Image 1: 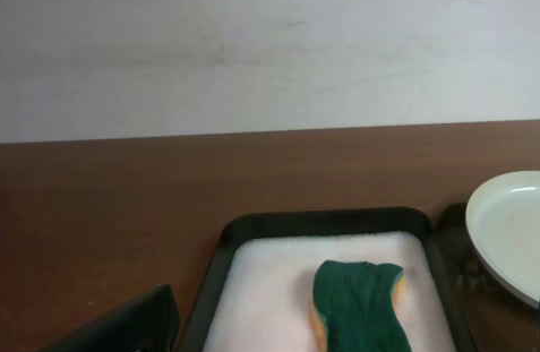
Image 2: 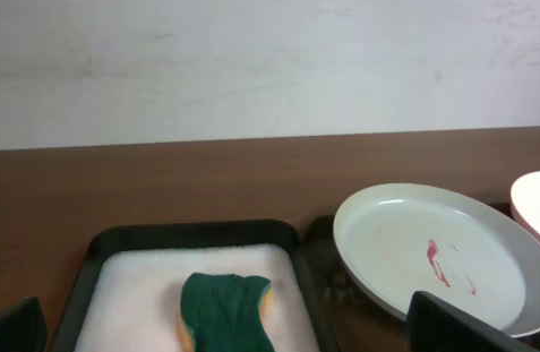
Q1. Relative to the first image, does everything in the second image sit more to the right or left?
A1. left

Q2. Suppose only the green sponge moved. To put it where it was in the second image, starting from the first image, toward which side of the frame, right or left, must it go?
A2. left

